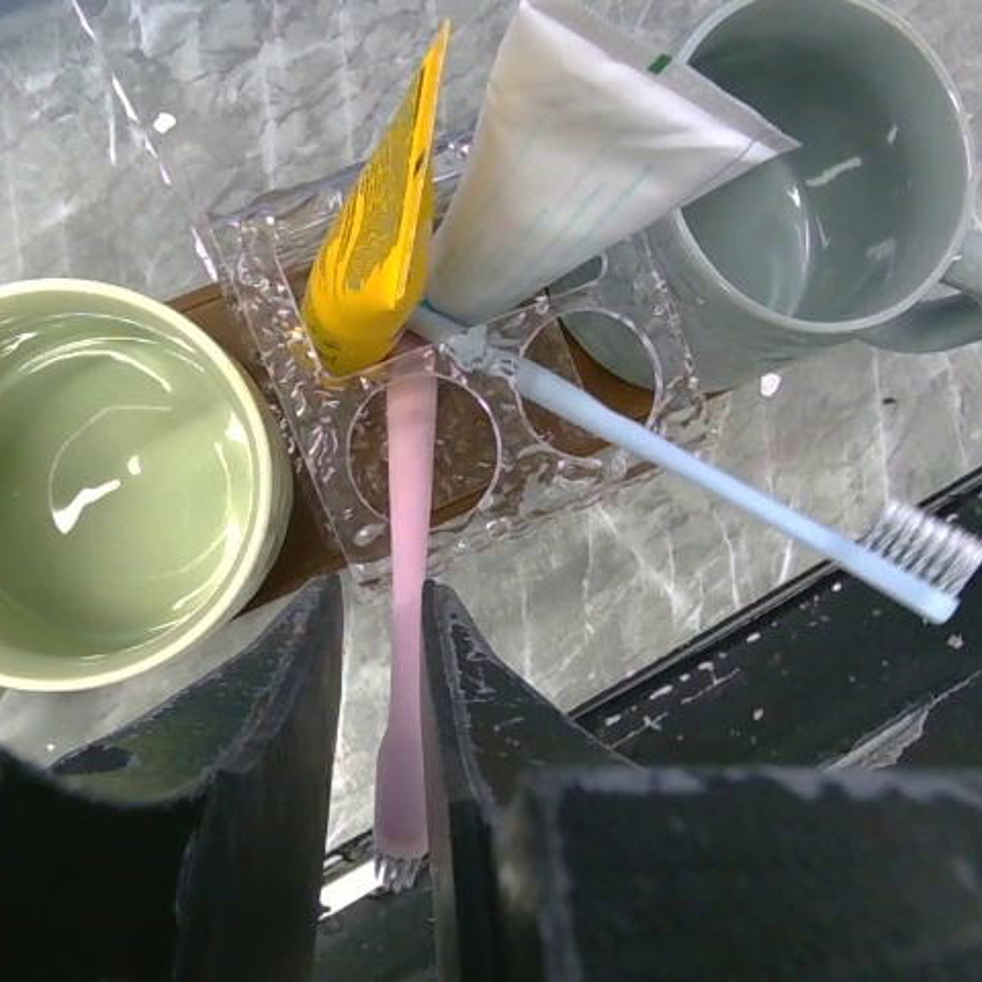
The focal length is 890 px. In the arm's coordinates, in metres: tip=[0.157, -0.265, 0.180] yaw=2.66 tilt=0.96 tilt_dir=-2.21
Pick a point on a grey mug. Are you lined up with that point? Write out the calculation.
Grey mug: pixel (802, 256)
Going straight down, the gripper lands at: (302, 569)
Offset right in the picture ≈ 0.166 m
Offset up in the picture ≈ 0.110 m
Picture right, in the arm's axes = (cos(yaw), sin(yaw)) = (cos(2.66), sin(2.66)) = (-0.886, 0.463)
Picture up, in the arm's axes = (-sin(yaw), cos(yaw)) = (-0.463, -0.886)
Move = offset right * picture right + offset up * picture up = 0.166 * (-0.886, 0.463) + 0.110 * (-0.463, -0.886) = (-0.198, -0.021) m
Target = tip + move = (0.157, -0.265) + (-0.198, -0.021) = (-0.041, -0.286) m
Length of the move = sqrt((-0.198)^2 + (-0.021)^2) = 0.199 m
Lined up (within 0.02 m)? 0.199 >= 0.02, so no
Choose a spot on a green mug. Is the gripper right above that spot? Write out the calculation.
Green mug: pixel (62, 471)
Going straight down, the gripper lands at: (302, 569)
Offset right in the picture ≈ -0.076 m
Offset up in the picture ≈ 0.031 m
Picture right, in the arm's axes = (cos(yaw), sin(yaw)) = (cos(2.66), sin(2.66)) = (-0.886, 0.463)
Picture up, in the arm's axes = (-sin(yaw), cos(yaw)) = (-0.463, -0.886)
Move = offset right * picture right + offset up * picture up = -0.076 * (-0.886, 0.463) + 0.031 * (-0.463, -0.886) = (0.053, -0.063) m
Target = tip + move = (0.157, -0.265) + (0.053, -0.063) = (0.210, -0.328) m
Length of the move = sqrt(0.053^2 + (-0.063)^2) = 0.082 m
Lined up (within 0.02 m)? 0.082 >= 0.02, so no
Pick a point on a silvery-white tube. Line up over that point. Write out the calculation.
Silvery-white tube: pixel (610, 134)
Going straight down, the gripper lands at: (302, 569)
Offset right in the picture ≈ 0.039 m
Offset up in the picture ≈ 0.083 m
Picture right, in the arm's axes = (cos(yaw), sin(yaw)) = (cos(2.66), sin(2.66)) = (-0.886, 0.463)
Picture up, in the arm's axes = (-sin(yaw), cos(yaw)) = (-0.463, -0.886)
Move = offset right * picture right + offset up * picture up = 0.039 * (-0.886, 0.463) + 0.083 * (-0.463, -0.886) = (-0.073, -0.055) m
Target = tip + move = (0.157, -0.265) + (-0.073, -0.055) = (0.084, -0.320) m
Length of the move = sqrt((-0.073)^2 + (-0.055)^2) = 0.091 m
Lined up already (within 0.02 m)? 0.091 >= 0.02, so no
